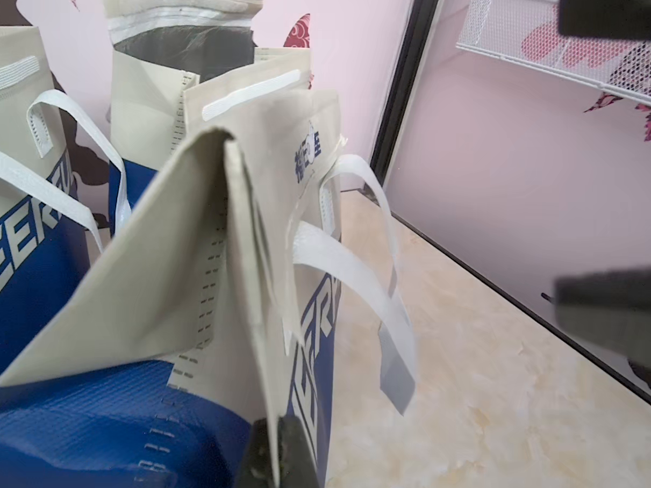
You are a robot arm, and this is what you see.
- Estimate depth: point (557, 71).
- From the lens, point (557, 71) is about 540 millimeters away.
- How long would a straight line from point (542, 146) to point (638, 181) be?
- Straight-line distance, point (542, 146) to point (638, 181): 119 millimeters.
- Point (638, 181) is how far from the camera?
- Looking through the camera, point (638, 181) is about 518 millimeters away.
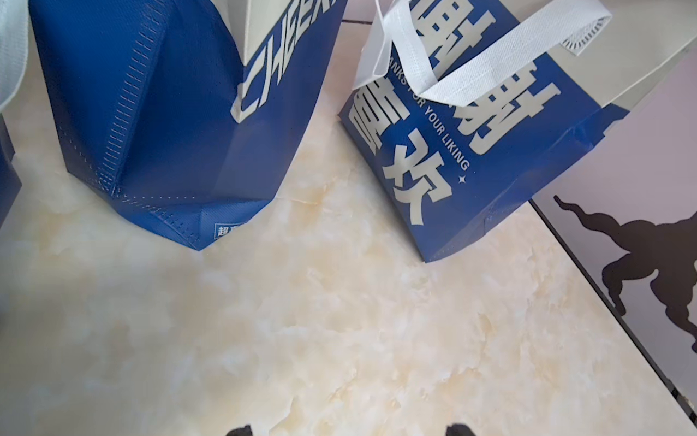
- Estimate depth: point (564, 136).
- From the lens, point (564, 136) is about 262 millimeters away.
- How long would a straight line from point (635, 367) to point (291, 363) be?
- Straight-line distance, point (635, 367) to point (291, 363): 417 millimeters.
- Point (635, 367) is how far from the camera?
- Looking through the camera, point (635, 367) is about 426 millimeters away.
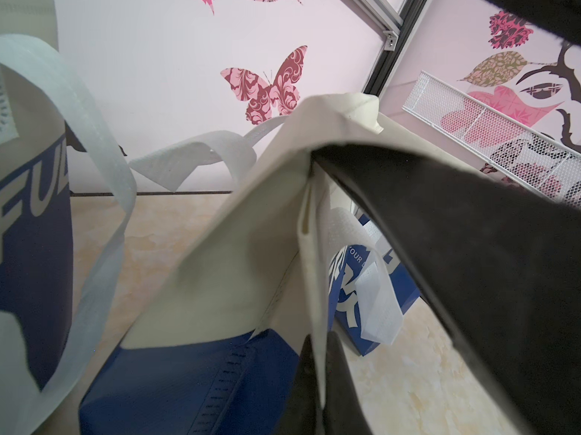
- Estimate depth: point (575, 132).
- From the lens, point (575, 132) is about 362 millimeters away.
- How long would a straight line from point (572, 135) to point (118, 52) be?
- Straight-line distance, point (572, 135) to point (118, 52): 696 millimeters.
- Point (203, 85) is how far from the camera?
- Looking through the camera, point (203, 85) is about 416 millimeters away.
